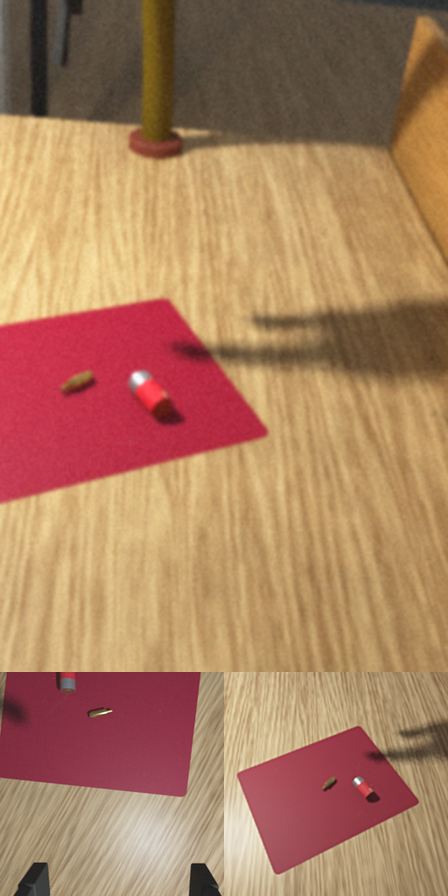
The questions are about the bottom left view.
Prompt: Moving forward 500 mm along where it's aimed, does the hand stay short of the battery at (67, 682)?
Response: no

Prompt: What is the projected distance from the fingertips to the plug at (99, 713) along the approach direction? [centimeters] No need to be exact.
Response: around 31 cm

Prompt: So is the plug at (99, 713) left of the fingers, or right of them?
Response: left

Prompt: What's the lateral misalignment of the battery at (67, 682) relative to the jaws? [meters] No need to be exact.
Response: 0.09 m left

